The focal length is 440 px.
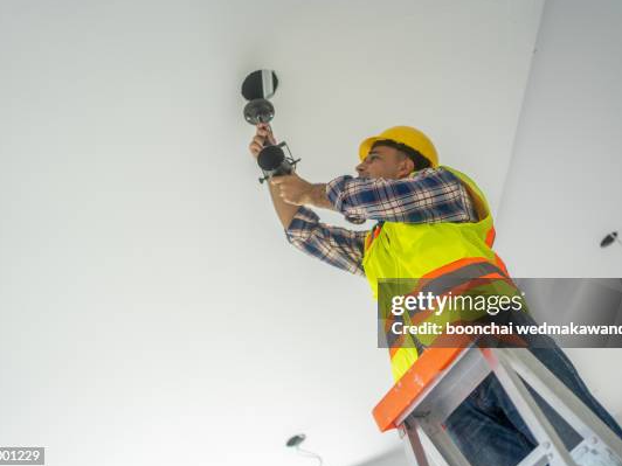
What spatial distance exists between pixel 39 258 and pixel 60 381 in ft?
1.79

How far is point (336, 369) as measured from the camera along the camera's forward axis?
2.25 meters

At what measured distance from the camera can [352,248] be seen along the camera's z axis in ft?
4.95

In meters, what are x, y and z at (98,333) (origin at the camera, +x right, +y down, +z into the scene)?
(-0.77, 0.37, 1.60)

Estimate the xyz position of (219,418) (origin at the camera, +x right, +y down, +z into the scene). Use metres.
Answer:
(-0.44, 0.90, 2.12)

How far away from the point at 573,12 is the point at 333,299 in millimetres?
1393

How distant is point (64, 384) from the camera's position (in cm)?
166

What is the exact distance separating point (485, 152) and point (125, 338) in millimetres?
1574

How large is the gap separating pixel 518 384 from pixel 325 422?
6.30 ft

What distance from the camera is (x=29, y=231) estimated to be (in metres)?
1.34

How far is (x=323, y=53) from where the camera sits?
53.3 inches

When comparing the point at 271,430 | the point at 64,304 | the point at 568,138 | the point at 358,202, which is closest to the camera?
the point at 358,202

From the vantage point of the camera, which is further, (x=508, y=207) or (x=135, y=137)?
(x=508, y=207)

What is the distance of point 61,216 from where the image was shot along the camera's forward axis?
1346 mm

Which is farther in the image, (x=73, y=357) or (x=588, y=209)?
(x=588, y=209)

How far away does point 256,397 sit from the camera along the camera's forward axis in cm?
212

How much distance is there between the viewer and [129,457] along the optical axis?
2.06 m

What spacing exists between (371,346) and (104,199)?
1462mm

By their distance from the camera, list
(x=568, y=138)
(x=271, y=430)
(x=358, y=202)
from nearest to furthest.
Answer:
(x=358, y=202), (x=568, y=138), (x=271, y=430)

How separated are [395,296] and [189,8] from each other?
940mm

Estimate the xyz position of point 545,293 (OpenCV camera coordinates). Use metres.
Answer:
(1.32, 0.34, 2.46)

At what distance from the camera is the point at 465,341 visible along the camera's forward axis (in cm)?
82
